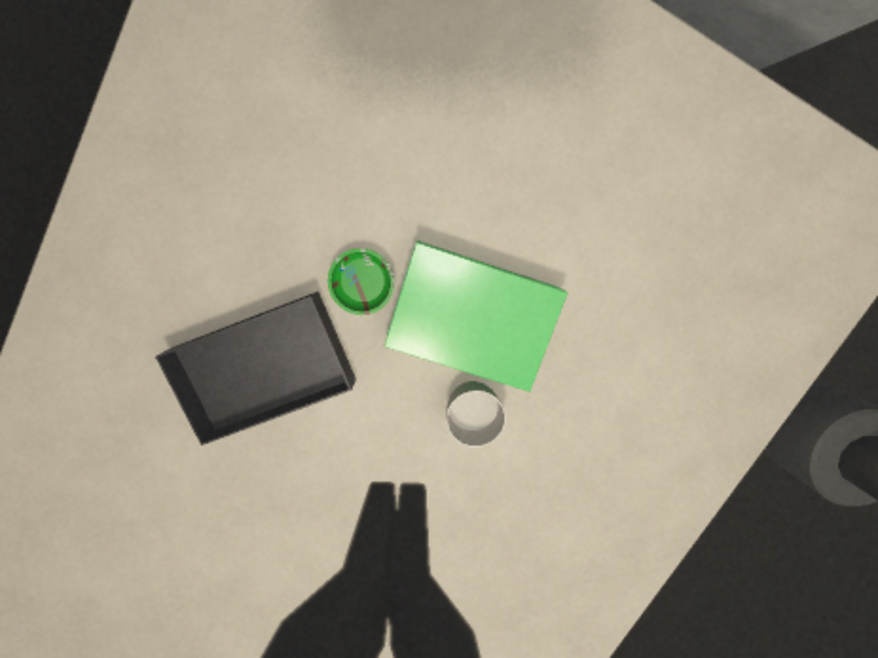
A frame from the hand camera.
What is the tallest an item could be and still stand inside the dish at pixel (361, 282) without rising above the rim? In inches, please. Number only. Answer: 0.5
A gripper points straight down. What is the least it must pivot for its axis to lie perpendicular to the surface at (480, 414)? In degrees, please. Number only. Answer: 1
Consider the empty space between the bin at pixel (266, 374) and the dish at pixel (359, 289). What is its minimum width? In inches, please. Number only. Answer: 0.4
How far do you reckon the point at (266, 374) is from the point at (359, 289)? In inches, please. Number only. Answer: 4.2
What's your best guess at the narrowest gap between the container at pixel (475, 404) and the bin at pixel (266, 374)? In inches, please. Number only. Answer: 3.0
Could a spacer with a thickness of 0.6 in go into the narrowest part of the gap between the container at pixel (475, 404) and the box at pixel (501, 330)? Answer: No.
